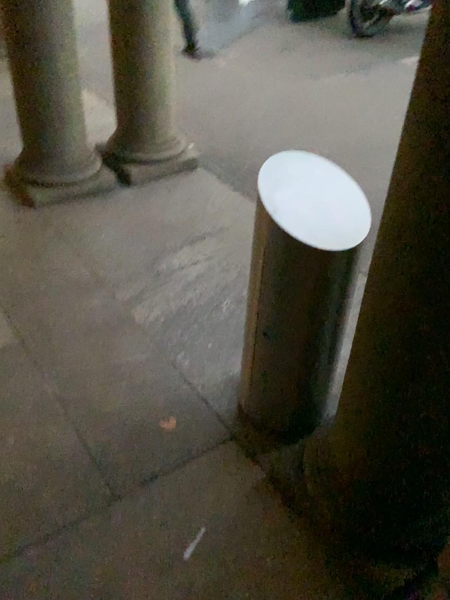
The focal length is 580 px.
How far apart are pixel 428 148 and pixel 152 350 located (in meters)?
1.75

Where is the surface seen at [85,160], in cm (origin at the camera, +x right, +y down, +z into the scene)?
(-93, -94, 386)

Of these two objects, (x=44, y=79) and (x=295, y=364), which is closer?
(x=295, y=364)

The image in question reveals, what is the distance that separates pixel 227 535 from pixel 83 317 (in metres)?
1.33

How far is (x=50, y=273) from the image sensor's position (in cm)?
314

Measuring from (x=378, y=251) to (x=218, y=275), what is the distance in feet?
5.74

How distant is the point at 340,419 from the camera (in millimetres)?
1911

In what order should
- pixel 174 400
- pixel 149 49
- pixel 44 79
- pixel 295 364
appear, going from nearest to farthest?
pixel 295 364
pixel 174 400
pixel 44 79
pixel 149 49

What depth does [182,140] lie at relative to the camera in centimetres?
448

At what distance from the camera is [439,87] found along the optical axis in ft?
3.82

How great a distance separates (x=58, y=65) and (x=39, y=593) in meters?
2.84

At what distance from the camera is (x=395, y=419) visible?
166 cm

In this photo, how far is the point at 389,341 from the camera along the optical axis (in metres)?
1.56

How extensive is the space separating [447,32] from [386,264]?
577mm

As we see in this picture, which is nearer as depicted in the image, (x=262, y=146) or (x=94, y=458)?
(x=94, y=458)

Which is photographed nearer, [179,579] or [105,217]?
[179,579]

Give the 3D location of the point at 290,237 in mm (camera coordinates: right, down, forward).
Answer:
(204, -196, 1820)

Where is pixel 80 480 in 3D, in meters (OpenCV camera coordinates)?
(-0.53, 0.66, 2.14)

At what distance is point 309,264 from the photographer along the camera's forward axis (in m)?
1.87

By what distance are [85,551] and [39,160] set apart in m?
2.62

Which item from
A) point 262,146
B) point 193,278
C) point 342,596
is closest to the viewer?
point 342,596

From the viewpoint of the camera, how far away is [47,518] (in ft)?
6.59

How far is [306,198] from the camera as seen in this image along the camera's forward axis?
6.24 ft
